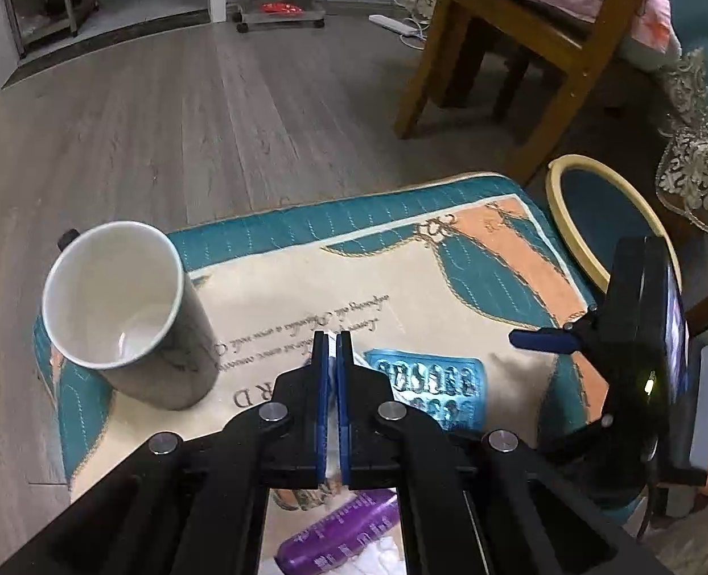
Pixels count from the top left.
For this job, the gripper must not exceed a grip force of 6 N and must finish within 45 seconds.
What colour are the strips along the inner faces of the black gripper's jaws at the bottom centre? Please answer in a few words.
Blue
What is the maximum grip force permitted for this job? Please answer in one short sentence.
The maximum permitted grip force is 6 N.
How far is the wooden chair at x=524, y=18 from where the picture was taken?
Looks like 0.378 m.
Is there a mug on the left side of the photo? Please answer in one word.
Yes
What's the length of the vector from the spot at x=604, y=211 to the wooden chair at x=524, y=18?
My estimate is 0.339 m.
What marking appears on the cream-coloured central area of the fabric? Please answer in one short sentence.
The cream-coloured area bears printed dark lettering.
The purple tube at x=336, y=530 closer than 0.1 m to the lens?
No
